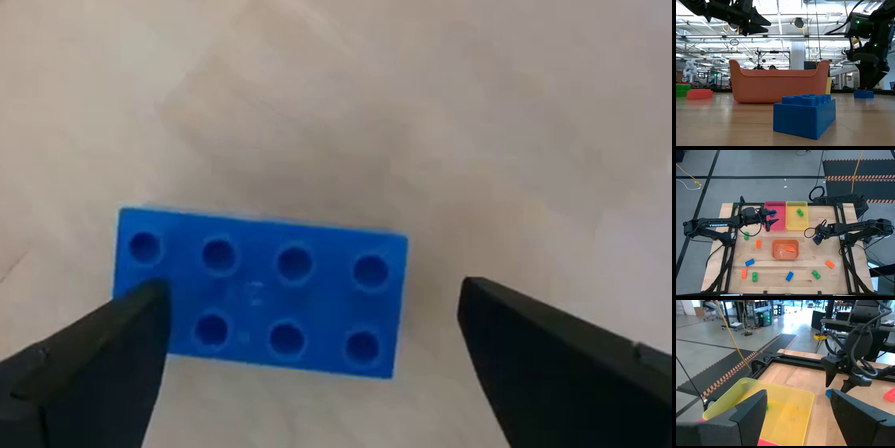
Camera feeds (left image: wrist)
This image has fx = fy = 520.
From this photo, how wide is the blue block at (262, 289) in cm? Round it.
About 3 cm.
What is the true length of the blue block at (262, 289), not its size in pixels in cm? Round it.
6 cm, roughly.
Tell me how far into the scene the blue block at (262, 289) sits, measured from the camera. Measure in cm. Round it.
Close to 11 cm.
